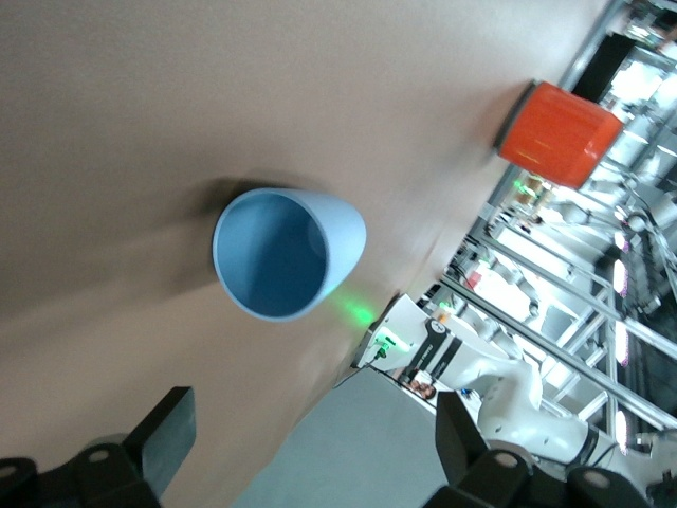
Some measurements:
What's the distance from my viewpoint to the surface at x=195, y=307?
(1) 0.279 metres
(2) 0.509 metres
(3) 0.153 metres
(1) 0.279 metres
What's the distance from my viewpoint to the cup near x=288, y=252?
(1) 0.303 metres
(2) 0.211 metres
(1) 0.303 metres
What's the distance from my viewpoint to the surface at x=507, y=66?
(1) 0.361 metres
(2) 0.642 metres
(2) 0.642 metres
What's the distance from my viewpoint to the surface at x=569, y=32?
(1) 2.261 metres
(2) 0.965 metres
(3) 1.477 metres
(2) 0.965 metres
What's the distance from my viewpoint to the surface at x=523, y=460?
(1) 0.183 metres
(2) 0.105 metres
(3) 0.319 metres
(2) 0.105 metres
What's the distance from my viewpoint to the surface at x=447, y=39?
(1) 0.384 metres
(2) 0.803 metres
(1) 0.384 metres
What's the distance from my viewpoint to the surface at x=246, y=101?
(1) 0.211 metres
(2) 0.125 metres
(1) 0.211 metres
